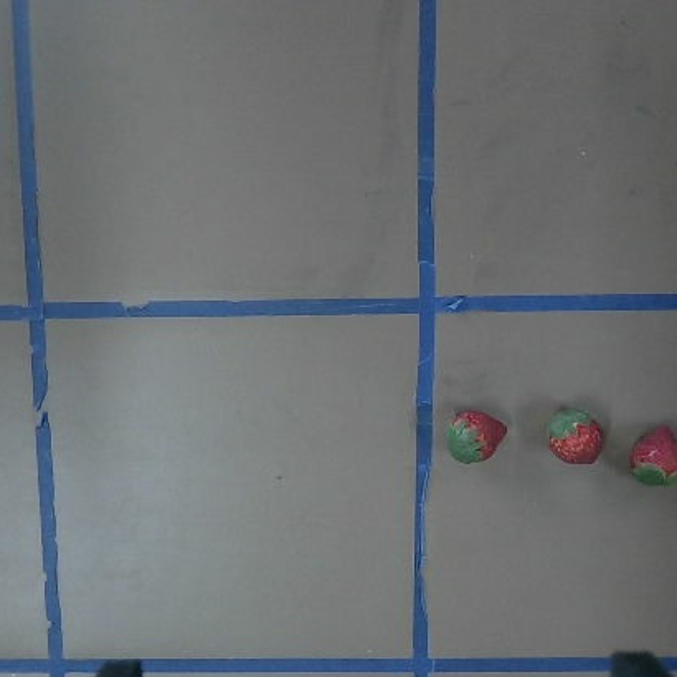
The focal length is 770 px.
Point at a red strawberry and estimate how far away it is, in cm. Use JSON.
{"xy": [573, 433], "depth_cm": 45.5}
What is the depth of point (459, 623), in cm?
50.5
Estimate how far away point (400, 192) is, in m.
0.462
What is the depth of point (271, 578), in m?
0.502
